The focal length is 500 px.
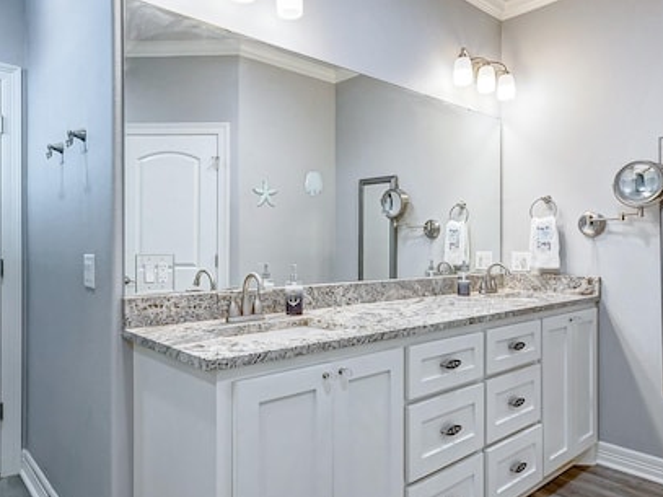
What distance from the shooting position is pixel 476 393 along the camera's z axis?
1935 mm

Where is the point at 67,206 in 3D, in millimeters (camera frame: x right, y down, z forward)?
(-1055, -168, 1989)

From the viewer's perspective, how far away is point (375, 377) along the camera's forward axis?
5.16 ft

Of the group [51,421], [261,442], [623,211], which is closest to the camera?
[261,442]

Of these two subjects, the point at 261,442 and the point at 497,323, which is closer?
the point at 261,442

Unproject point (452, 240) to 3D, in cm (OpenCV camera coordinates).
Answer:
(67, -4, 283)

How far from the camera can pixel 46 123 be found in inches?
89.5

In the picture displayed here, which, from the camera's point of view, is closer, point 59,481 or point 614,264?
point 59,481

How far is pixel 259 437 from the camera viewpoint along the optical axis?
50.6 inches

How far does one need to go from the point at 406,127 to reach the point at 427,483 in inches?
67.0

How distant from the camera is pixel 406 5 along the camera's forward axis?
103 inches

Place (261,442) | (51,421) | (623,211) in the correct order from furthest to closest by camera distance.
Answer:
(623,211) > (51,421) > (261,442)

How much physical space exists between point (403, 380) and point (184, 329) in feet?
2.41

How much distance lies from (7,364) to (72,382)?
931mm

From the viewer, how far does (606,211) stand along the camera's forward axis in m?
2.73

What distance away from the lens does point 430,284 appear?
2717mm

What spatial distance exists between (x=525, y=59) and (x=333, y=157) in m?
1.60

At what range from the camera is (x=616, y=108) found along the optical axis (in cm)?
271

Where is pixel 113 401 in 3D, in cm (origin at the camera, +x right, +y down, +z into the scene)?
(-69, 49, 157)

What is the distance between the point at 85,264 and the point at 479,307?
1605mm

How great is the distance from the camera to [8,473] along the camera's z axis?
8.35 ft

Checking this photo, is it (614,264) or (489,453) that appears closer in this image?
(489,453)

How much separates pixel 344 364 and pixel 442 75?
198 centimetres
